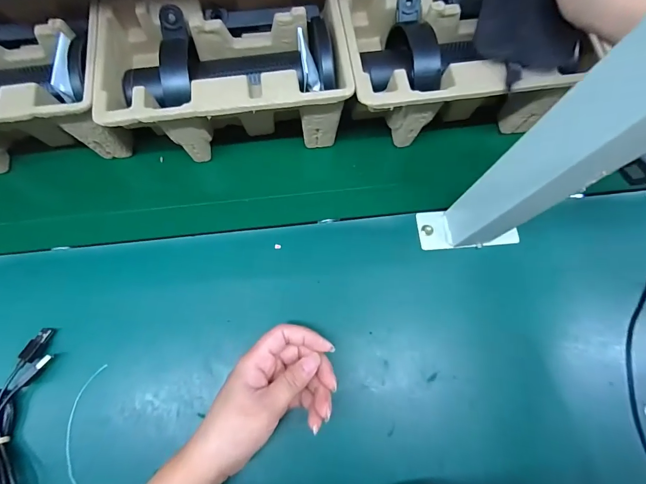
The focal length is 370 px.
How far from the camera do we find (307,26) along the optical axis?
34.7 cm

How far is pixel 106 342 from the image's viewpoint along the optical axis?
13.74 inches

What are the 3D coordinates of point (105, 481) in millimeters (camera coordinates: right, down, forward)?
(-183, 200, 317)

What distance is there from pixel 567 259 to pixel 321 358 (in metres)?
0.277

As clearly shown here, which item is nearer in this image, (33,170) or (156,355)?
(156,355)

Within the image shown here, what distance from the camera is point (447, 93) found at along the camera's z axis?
0.313m

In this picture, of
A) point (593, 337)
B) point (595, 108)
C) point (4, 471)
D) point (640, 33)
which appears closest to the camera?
point (640, 33)

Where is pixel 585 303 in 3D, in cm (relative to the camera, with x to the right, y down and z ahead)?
(25.9, 5.9, 38.1)

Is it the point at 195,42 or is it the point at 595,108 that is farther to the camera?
the point at 195,42

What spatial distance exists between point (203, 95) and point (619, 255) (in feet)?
1.384

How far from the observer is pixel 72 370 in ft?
1.109

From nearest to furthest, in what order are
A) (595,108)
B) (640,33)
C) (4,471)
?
(640,33) < (595,108) < (4,471)

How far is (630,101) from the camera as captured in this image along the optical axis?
0.163 metres

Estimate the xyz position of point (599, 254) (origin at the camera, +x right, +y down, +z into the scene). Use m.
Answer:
(0.276, 0.011, 0.382)

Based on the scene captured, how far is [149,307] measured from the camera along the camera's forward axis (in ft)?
1.186

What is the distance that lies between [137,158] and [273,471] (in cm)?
34.3

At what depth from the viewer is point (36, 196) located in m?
0.429

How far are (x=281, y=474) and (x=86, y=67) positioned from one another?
39.3 cm

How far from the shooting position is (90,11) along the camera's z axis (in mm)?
320

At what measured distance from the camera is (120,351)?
34.7 centimetres

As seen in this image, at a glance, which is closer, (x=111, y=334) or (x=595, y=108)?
(x=595, y=108)

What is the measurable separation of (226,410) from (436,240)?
0.246 metres

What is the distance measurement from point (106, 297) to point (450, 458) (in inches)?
13.74
